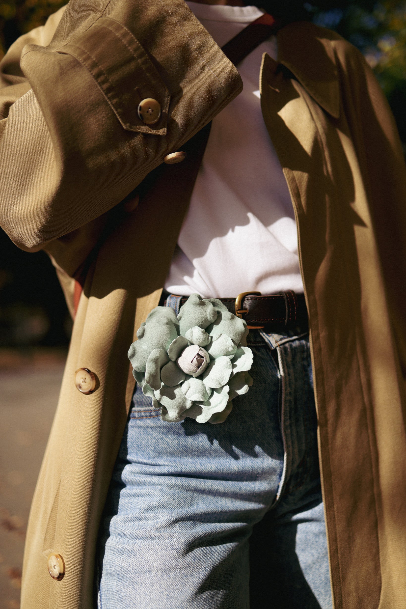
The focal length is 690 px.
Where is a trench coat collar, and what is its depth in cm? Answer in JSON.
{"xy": [311, 61], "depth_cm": 77.9}
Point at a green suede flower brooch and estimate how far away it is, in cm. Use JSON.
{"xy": [193, 360], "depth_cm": 63.7}
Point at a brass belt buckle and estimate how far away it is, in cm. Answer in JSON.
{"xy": [245, 310], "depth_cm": 67.6}
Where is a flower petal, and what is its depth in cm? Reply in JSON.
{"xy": [153, 336], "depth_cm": 63.9}
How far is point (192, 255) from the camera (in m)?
0.699
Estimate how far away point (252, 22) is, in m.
0.761
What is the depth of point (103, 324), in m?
0.685
